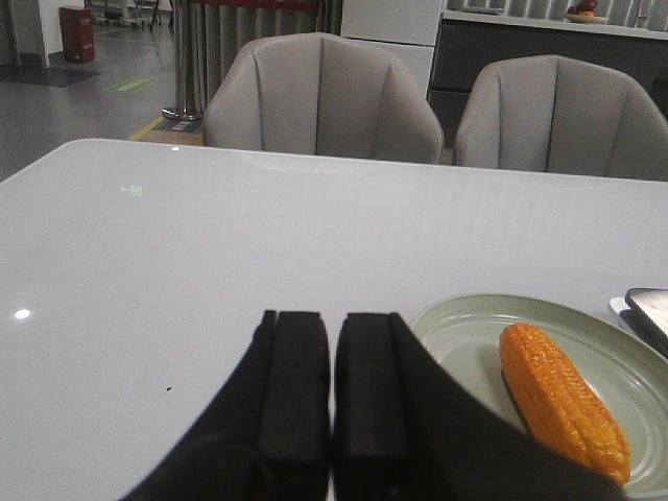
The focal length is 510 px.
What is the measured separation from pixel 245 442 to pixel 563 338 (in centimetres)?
41.0

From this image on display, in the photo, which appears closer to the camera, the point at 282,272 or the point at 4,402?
the point at 4,402

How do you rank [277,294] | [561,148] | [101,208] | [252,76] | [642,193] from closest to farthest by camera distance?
1. [277,294]
2. [101,208]
3. [642,193]
4. [252,76]
5. [561,148]

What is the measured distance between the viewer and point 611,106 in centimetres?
112.3

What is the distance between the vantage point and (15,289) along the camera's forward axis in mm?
438

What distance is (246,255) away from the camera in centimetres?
52.8

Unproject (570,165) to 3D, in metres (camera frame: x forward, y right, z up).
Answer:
(1.162, 0.531, 0.139)

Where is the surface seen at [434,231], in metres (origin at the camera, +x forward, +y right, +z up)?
(0.622, 0.121, -0.005)

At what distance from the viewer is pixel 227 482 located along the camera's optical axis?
2.45 inches

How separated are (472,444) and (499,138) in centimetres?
114.3

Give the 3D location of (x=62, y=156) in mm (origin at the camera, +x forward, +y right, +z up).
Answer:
(730, -386, 101)

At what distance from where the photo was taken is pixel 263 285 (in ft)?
1.565

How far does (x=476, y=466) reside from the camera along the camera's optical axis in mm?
63

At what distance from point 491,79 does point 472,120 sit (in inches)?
4.67

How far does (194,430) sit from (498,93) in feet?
3.798

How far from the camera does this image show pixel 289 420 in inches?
3.05

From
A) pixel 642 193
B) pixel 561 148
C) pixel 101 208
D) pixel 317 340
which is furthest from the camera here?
pixel 561 148

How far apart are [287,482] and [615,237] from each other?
685mm

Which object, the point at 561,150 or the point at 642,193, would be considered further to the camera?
the point at 561,150

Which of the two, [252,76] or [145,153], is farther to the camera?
[252,76]

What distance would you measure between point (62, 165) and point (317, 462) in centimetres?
73.8

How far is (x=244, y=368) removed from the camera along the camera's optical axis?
90 mm

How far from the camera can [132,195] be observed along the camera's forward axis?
25.17 inches
